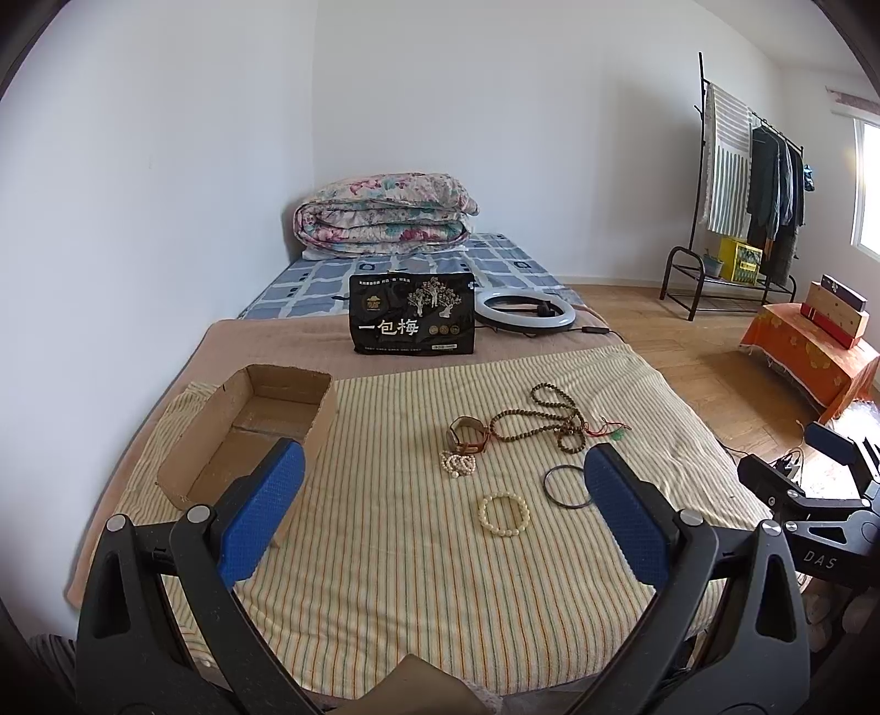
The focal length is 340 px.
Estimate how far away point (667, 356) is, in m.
1.257
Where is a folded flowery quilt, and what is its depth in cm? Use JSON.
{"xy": [385, 214], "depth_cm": 126.0}
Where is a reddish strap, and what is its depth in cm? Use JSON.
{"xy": [469, 434], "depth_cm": 46.0}
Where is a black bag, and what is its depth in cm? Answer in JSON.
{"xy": [412, 314], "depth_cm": 62.7}
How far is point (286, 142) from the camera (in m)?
1.102
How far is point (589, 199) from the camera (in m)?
1.745
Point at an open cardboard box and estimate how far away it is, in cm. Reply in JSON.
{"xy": [247, 434], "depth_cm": 42.7}
